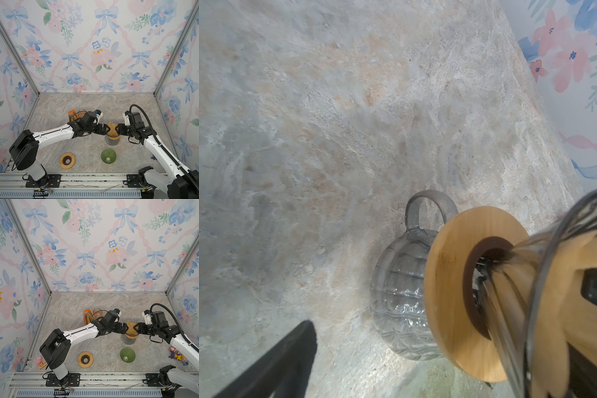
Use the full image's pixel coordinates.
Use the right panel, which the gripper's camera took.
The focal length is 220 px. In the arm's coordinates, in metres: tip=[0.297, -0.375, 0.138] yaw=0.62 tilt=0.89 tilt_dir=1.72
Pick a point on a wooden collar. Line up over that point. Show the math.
Wooden collar: at (449, 275)
Spot straight below the gripper: (353, 303)
Offset right in the picture ≈ 0.027 m
Offset up in the picture ≈ 0.021 m
Picture right, in the arm's axes = (cos(yaw), sin(yaw)) = (cos(0.62), sin(0.62)) = (0.814, 0.581)
Picture up, in the arm's axes = (-sin(yaw), cos(yaw)) = (-0.581, 0.814)
Move = offset right × picture right + offset up × picture up = 0.027 × (0.814, 0.581) + 0.021 × (-0.581, 0.814) = (0.010, 0.033) m
Goal = tip + move = (0.297, -0.375) + (0.010, 0.033) = (0.307, -0.342) m
Distance to move = √(0.010² + 0.033²) = 0.034 m
Lined up to begin with (within 0.02 m)? 0.034 ≥ 0.02, so no
